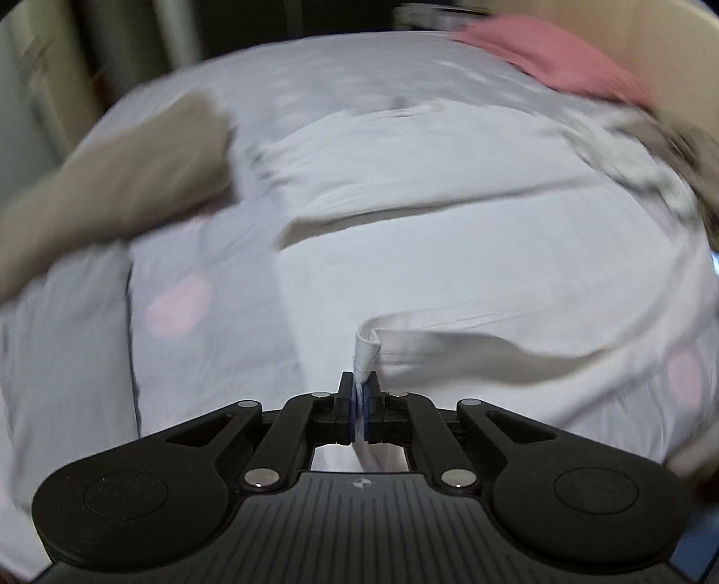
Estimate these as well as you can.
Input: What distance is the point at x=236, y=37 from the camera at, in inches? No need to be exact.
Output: 63 in
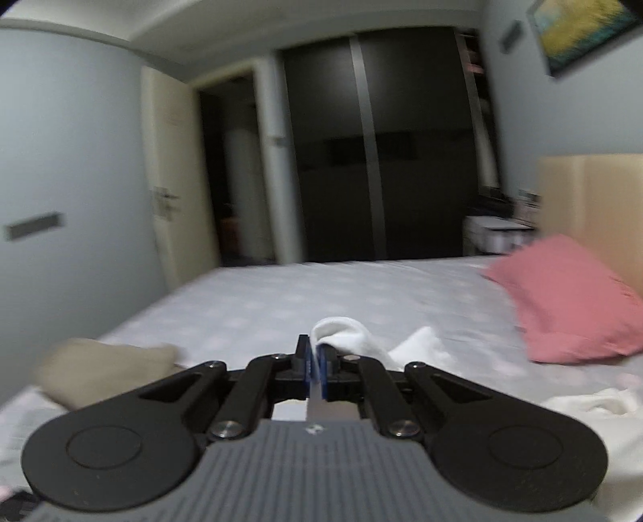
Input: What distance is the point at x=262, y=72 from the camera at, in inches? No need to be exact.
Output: 84 in
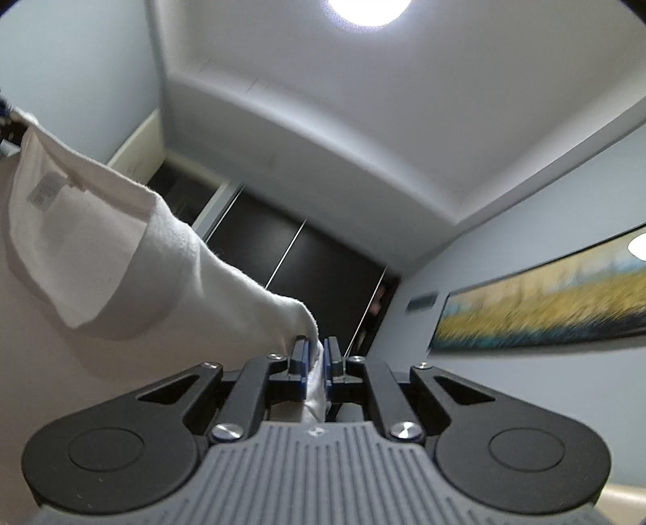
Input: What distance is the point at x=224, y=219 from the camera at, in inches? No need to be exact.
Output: 104 in
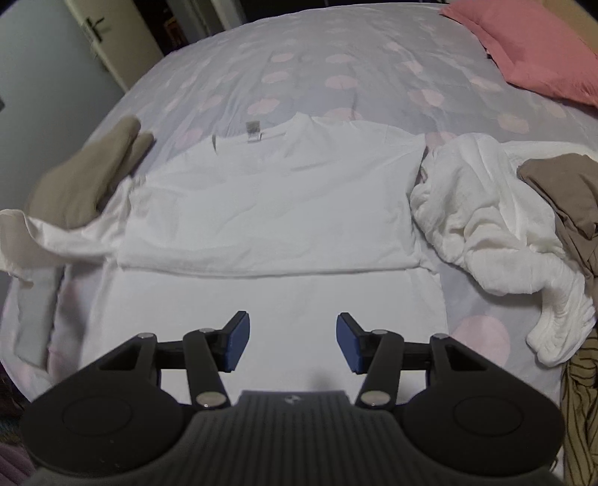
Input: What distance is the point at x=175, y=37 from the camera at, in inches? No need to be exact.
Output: 99 in
